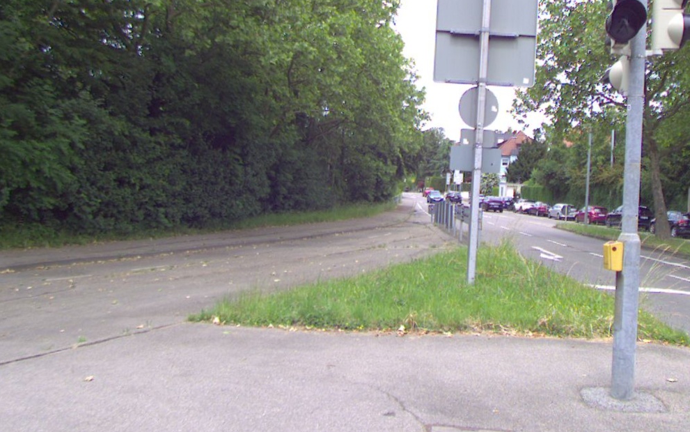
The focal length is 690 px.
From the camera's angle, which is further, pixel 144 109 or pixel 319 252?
pixel 144 109

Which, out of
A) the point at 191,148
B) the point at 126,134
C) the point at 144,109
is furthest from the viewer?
the point at 144,109

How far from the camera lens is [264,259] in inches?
612

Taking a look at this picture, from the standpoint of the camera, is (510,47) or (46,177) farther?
(46,177)

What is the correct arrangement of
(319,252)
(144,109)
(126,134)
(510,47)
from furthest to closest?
(144,109) > (126,134) > (319,252) > (510,47)

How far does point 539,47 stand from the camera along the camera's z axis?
994 centimetres

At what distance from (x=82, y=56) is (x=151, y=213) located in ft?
15.0

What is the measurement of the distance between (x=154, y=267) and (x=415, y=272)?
571cm

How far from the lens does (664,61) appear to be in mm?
26618

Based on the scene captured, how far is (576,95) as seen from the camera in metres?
27.3

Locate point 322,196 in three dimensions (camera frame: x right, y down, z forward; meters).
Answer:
(-1.15, -1.00, 36.55)

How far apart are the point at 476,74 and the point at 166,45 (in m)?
13.7

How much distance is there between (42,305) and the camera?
944 cm

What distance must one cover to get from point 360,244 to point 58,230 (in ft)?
27.0

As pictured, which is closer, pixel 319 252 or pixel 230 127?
pixel 319 252

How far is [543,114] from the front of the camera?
30160mm

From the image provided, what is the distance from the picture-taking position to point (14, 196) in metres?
16.0

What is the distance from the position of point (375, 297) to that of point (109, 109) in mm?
11996

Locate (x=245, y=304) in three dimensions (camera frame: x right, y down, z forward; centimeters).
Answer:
(-113, 96, 795)

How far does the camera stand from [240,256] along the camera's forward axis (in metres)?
16.2

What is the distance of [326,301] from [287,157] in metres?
23.7

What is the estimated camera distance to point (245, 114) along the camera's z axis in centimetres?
2111

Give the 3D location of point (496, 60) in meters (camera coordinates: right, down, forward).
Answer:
(2.23, -2.20, 10.00)
